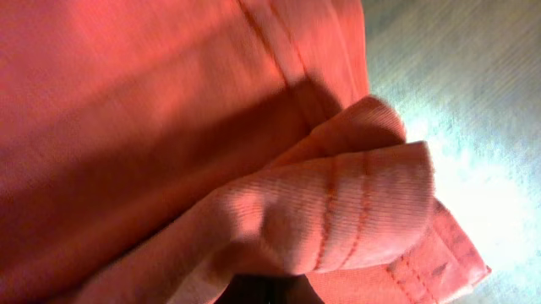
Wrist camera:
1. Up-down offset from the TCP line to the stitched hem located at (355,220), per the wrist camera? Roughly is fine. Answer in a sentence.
Moving 3 cm up aligns it.
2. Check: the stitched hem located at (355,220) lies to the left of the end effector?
No.
